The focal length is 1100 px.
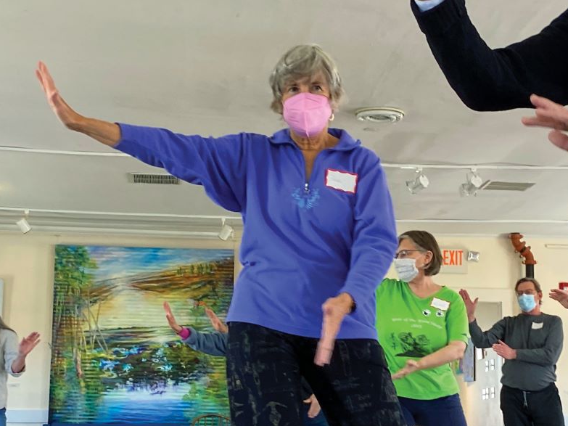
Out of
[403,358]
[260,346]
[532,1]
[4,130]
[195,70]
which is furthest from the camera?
[4,130]

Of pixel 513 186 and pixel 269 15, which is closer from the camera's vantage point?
pixel 269 15

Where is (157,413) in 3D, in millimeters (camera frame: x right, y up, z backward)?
(-1375, -2185, -11939)

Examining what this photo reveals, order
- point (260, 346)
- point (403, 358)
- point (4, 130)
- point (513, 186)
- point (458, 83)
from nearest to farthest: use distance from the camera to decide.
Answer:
point (458, 83) → point (260, 346) → point (403, 358) → point (4, 130) → point (513, 186)

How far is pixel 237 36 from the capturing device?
663 centimetres

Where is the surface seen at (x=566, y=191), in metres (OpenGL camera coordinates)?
(2.75, 0.20, -10.65)

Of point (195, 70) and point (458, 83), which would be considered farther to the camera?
point (195, 70)

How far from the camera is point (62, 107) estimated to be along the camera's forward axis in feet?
8.30

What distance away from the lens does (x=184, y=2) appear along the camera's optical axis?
6.16 meters

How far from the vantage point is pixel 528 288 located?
7874 millimetres

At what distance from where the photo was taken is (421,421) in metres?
4.35

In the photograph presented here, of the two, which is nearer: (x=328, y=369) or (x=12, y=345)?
(x=328, y=369)

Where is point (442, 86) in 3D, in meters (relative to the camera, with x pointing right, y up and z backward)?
(1.08, 0.86, -7.51)

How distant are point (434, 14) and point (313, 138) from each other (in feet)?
4.05

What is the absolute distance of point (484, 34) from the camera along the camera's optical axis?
6.54 metres

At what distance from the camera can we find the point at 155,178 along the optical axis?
10.0m

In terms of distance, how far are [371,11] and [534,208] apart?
5733 millimetres

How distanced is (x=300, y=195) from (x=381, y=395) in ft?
1.72

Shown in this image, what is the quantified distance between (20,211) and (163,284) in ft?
5.81

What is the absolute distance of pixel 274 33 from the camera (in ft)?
21.7

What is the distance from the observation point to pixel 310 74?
279 centimetres

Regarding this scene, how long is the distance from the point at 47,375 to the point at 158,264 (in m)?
1.72

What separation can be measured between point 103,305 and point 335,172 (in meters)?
9.77
